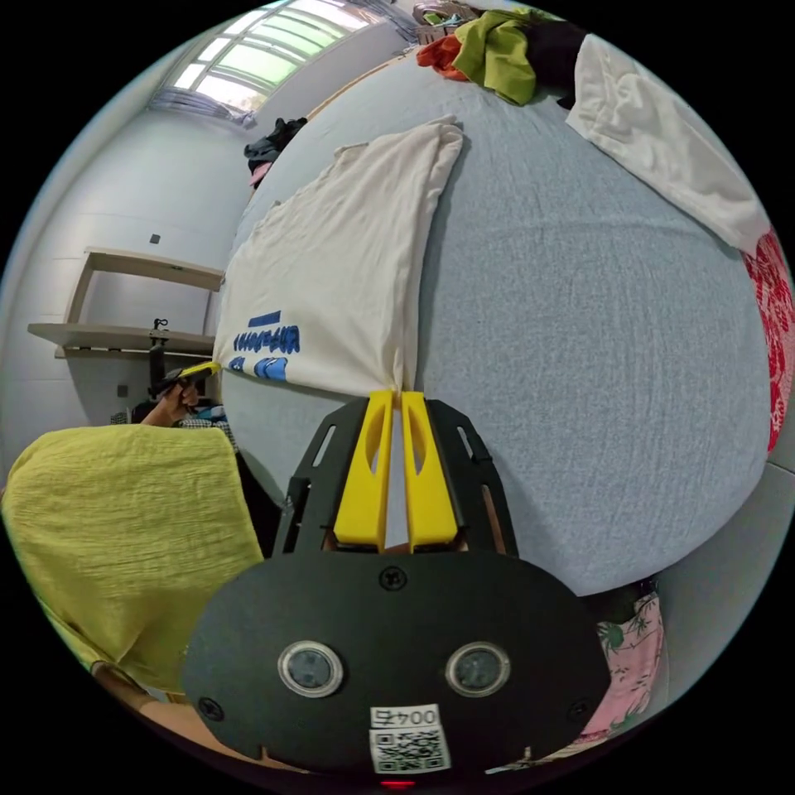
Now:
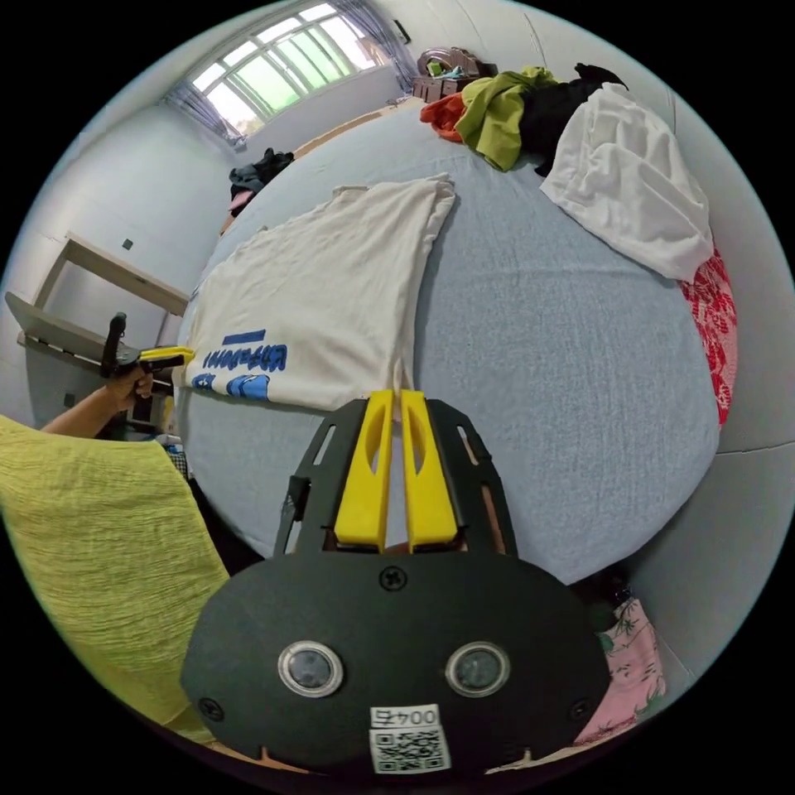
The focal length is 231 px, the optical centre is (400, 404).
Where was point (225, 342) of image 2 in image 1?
[250, 324]
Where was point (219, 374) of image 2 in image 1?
[247, 357]
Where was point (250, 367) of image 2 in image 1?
[271, 349]
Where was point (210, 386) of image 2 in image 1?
[242, 369]
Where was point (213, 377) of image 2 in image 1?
[243, 359]
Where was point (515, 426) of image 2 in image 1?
[526, 426]
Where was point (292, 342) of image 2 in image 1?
[305, 322]
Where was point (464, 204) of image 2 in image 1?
[476, 147]
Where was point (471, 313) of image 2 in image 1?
[483, 282]
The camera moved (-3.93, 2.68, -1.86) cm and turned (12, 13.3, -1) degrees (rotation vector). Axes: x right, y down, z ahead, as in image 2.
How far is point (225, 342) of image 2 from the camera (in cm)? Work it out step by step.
Match in image 1: (250, 324)
Lens distortion: too large to triangulate
Depth ≈ 31.8 cm
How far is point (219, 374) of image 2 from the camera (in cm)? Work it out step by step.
Match in image 1: (247, 357)
Lens distortion: too large to triangulate
Depth ≈ 29.0 cm
